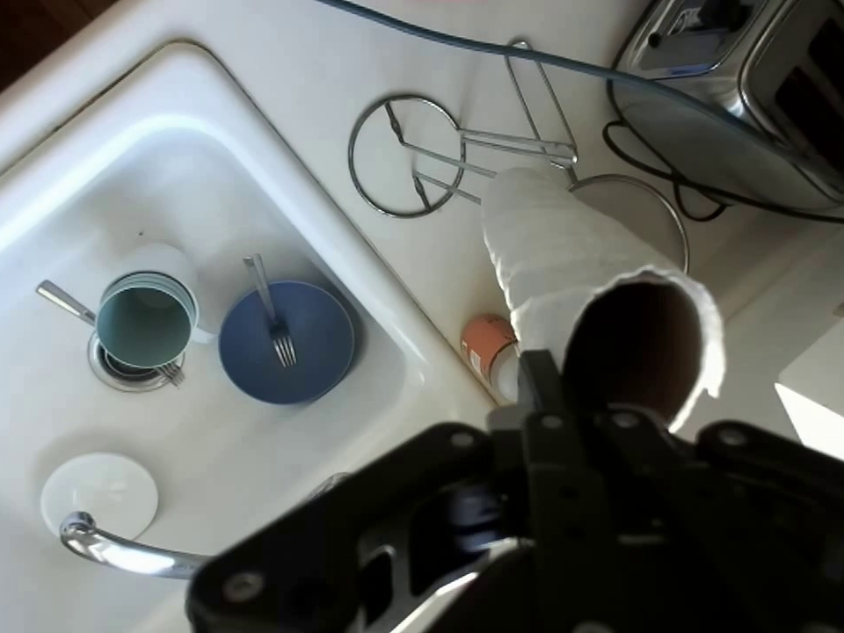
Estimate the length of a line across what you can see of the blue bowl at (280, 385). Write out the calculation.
True span ~ 16.9 cm
Edge pixels: (219, 342), (354, 342)
Span in pixels = 354 - 219 = 135 px
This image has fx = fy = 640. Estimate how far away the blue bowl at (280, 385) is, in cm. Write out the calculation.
Depth = focal length * true span / span in pixels = 640 * 16.9 / 135 = 80.1 cm
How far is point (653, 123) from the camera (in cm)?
68.6
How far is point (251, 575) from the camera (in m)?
0.087
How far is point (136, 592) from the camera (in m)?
0.826
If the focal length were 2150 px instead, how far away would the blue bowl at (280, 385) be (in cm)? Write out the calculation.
Depth = focal length * true span / span in pixels = 2150 * 16.9 / 135 = 269.1 cm
